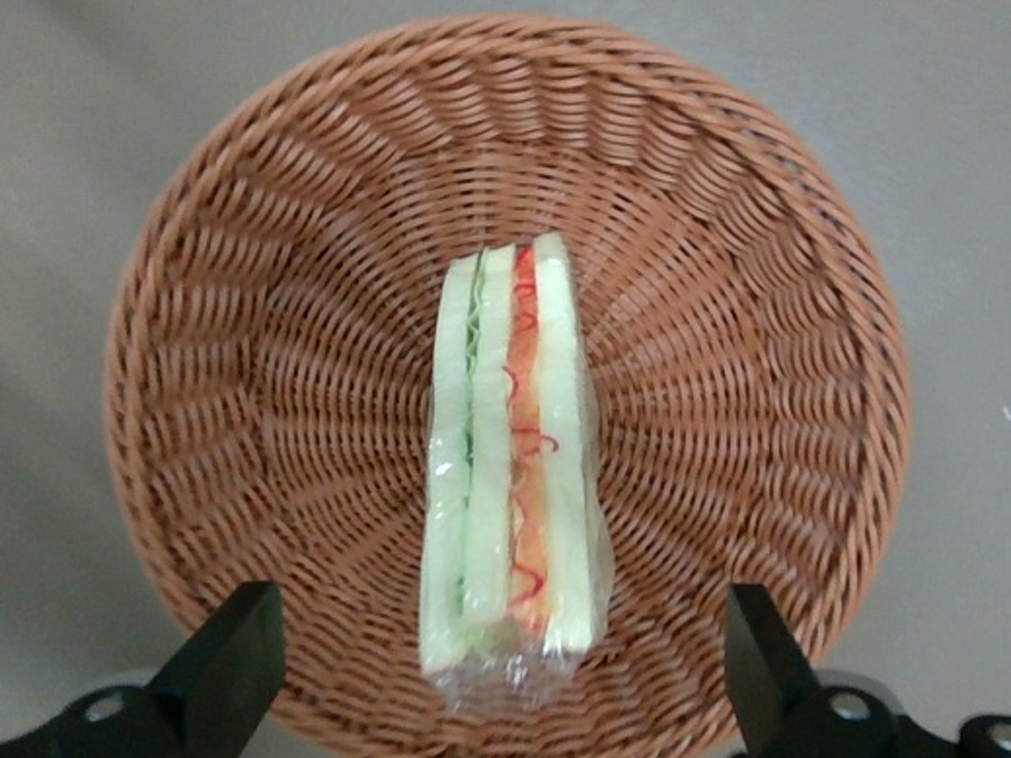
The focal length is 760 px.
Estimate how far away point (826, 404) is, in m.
0.285
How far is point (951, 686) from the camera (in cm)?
34.2
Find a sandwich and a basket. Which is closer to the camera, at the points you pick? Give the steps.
Sandwich: at (507, 462), depth: about 23.0 cm
Basket: at (252, 227), depth: about 28.4 cm
Comparison: 23.0 < 28.4
Answer: sandwich
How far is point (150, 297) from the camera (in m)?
0.269
